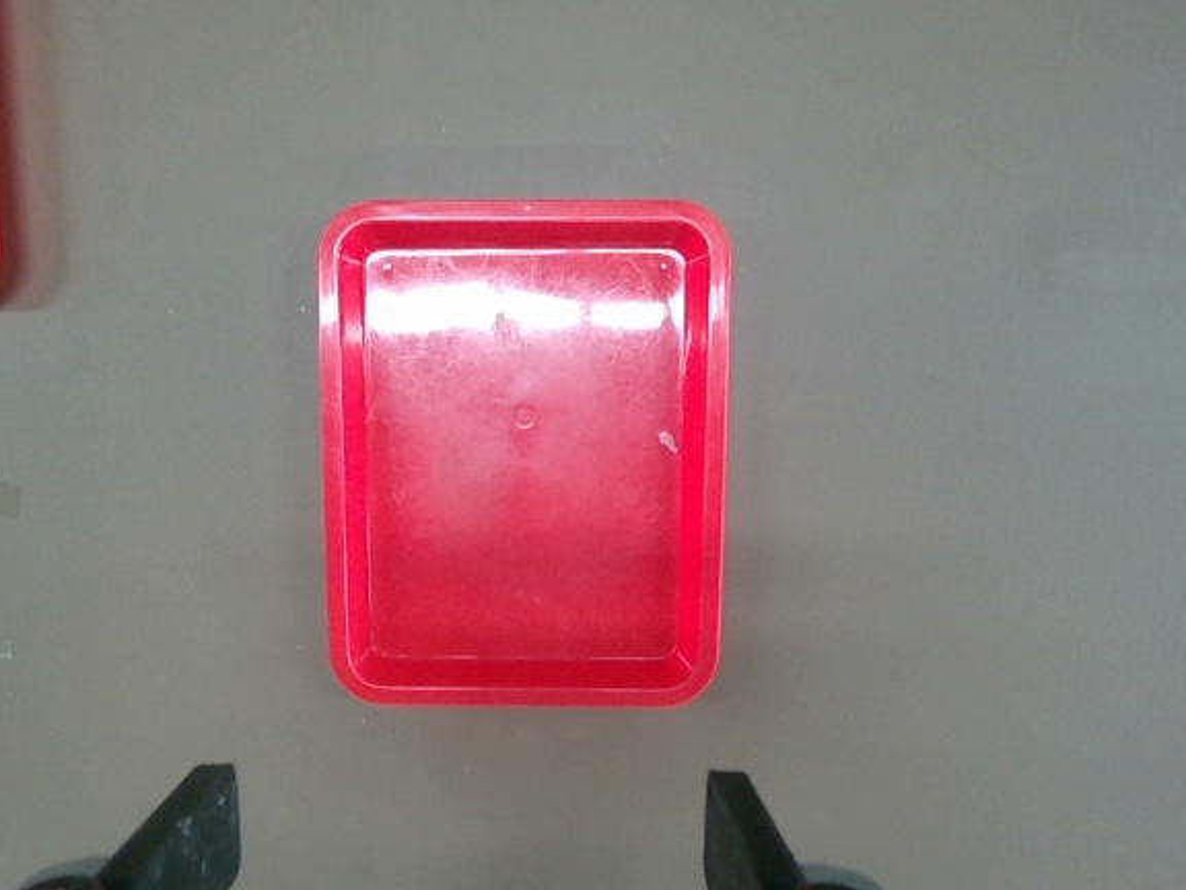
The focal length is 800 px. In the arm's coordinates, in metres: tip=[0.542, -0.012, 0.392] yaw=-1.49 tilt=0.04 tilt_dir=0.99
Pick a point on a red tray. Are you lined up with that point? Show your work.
Red tray: at (528, 518)
Spot straight below the gripper: (529, 531)
Gap right in the image: about 0.000 m
Gap up in the image: about 0.009 m
Image right, in the arm's axes = (cos(yaw), sin(yaw)) = (cos(-1.49), sin(-1.49)) = (0.081, -0.997)
Image up, in the arm's axes = (-sin(yaw), cos(yaw)) = (0.997, 0.081)
Move = gap right * image right + gap up * image up = 0.000 * (0.081, -0.997) + 0.009 * (0.997, 0.081) = (0.009, 0.001) m
Target = tip + move = (0.542, -0.012) + (0.009, 0.001) = (0.551, -0.011) m
Length of the move = sqrt(0.009^2 + 0.001^2) = 0.009 m
Lined up (within 0.02 m)? 0.009 < 0.02, so yes
